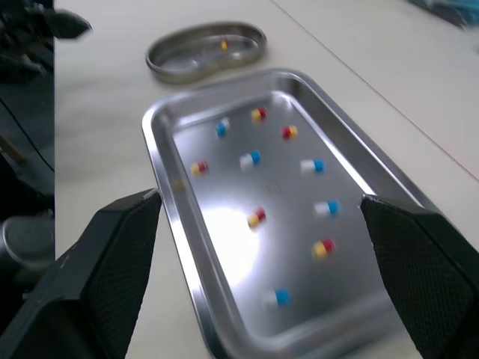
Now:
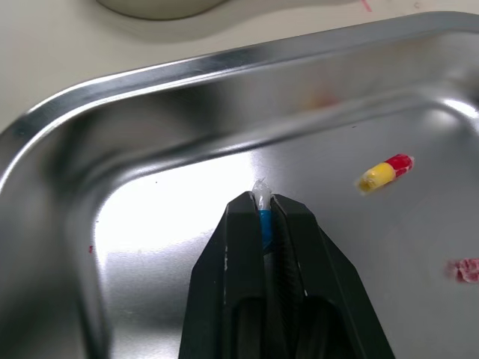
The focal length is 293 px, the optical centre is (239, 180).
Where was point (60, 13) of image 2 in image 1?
[146, 73]
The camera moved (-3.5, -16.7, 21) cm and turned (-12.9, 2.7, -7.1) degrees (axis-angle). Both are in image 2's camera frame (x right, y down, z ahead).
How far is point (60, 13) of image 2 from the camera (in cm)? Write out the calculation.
Same point in image 1: (146, 73)
Lens distortion: small
With the camera's turn undone = (146, 73) rotated by (12.9, -2.7, 7.1) degrees = (138, -26)
Disparity in x = 138 - 60 = 78 px
Pixels from centre = 138 - 239 = -101 px
Depth = (focal length * move right - pixels from centre * move ahead) / disparity = (293 * (-3.5) - (-101) * 21) / 78 = (-1025.5 - (-2121)) / 78 = 1095.5 / 78 = 14.0 cm
